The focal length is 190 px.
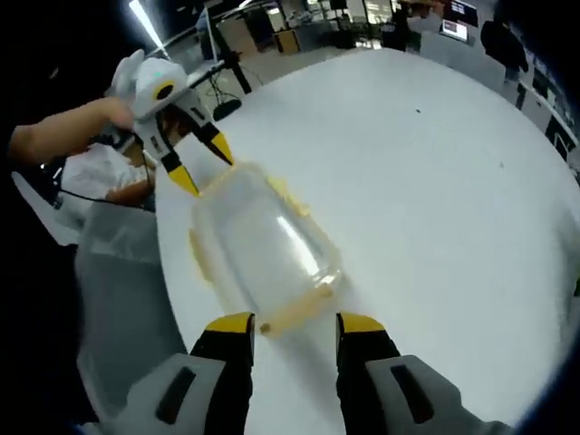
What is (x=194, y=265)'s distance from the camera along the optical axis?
272mm

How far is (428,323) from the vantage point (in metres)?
0.150

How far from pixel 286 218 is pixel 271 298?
107 millimetres

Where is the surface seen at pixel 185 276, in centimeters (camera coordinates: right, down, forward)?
(-17.5, 8.7, 26.7)

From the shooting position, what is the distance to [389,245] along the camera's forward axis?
20.5cm

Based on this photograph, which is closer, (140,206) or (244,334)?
(244,334)

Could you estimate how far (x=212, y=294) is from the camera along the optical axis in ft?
0.787

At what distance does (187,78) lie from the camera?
150 millimetres

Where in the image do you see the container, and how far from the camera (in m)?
(261,245), 0.253 m

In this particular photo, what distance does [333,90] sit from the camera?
0.405 m

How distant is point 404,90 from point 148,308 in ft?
2.391

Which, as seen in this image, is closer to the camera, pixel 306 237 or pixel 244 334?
pixel 244 334

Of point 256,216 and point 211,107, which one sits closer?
point 256,216

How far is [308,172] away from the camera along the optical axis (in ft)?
0.946

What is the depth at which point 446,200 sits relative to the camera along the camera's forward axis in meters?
0.203

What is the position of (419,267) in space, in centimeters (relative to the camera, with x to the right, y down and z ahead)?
(14.4, 5.1, 18.1)

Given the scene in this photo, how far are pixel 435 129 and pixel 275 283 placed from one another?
1.287 ft

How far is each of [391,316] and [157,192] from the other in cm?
55.8
